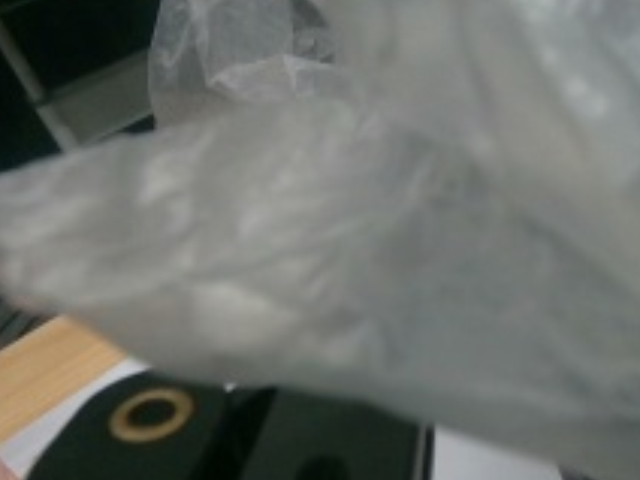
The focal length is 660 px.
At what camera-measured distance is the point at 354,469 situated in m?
0.06

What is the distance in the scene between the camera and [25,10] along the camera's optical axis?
4.772 feet

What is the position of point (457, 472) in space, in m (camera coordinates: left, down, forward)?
(-0.055, 0.093, 0.258)

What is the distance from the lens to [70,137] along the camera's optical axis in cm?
156.8

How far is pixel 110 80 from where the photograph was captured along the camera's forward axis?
1606mm

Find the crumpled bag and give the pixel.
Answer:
(544, 164)

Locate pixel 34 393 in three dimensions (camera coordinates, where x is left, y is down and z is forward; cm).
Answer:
(14.8, 8.1, 37.7)

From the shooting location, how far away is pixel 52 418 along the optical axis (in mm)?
354

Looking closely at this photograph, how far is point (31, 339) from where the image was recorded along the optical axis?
42.5cm

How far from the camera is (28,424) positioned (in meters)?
0.36

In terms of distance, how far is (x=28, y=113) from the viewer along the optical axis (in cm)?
152.6
